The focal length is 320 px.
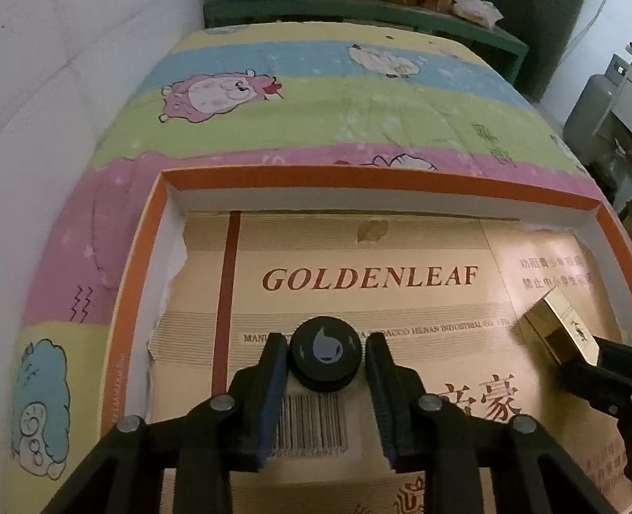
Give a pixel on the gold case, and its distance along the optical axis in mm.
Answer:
(560, 330), 123 mm

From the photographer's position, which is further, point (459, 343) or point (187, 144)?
point (187, 144)

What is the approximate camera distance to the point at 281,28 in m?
0.394

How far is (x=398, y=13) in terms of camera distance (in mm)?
538

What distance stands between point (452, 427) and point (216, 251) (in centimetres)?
13.2

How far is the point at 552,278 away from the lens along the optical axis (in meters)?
0.159

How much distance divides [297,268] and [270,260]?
1.4 centimetres

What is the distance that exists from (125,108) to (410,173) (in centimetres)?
28.1

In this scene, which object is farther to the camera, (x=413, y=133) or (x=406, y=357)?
(x=413, y=133)

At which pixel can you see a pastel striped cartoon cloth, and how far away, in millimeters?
[332, 105], 248 millimeters

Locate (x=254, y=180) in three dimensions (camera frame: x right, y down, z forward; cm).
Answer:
(-3.1, -3.9, 15.6)

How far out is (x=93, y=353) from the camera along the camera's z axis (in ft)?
0.400

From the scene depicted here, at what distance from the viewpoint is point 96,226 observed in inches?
6.48

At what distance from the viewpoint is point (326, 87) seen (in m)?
0.268

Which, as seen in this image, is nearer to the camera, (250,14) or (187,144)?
(187,144)

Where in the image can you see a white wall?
(48, 80)

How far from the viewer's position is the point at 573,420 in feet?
0.357

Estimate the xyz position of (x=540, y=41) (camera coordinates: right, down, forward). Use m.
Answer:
(1.357, -1.335, 1.231)

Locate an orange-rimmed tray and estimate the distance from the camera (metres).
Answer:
(374, 175), 0.157 metres

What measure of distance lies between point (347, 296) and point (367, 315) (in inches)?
0.52

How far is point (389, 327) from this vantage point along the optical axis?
0.137m
